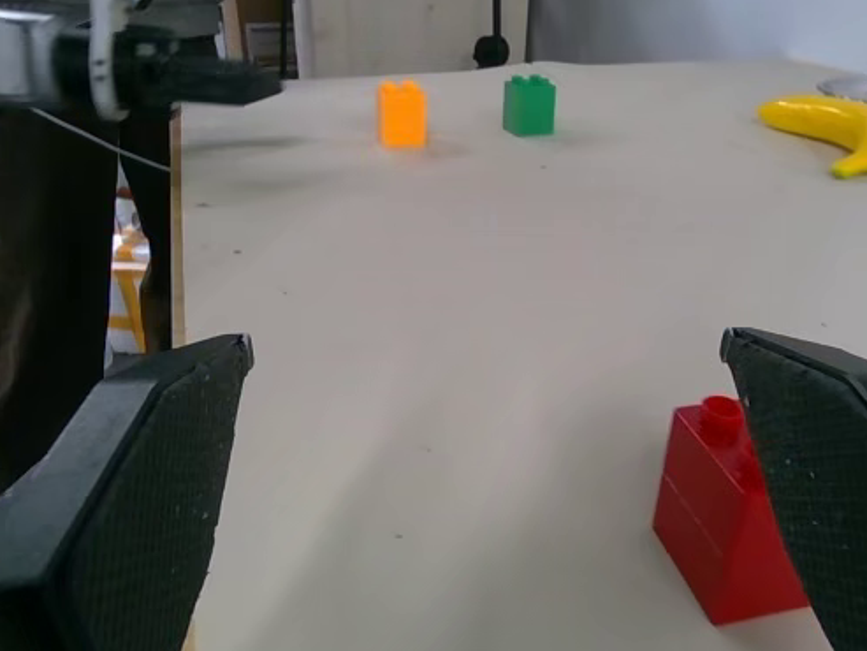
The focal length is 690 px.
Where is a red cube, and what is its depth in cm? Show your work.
Location: (728, 516)
Endpoints: (677, 409), (749, 619)
Size in the image = sqrt((749 - 677)^2 + (619 - 409)^2) = 222 px
Physical size ≈ 4.8 cm
Distance = focal length * physical size / size in the image = 690 * 4.8 / 222 = 14.9 cm
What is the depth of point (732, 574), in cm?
14.5
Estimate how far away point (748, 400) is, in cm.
9.9
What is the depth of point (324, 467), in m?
0.199
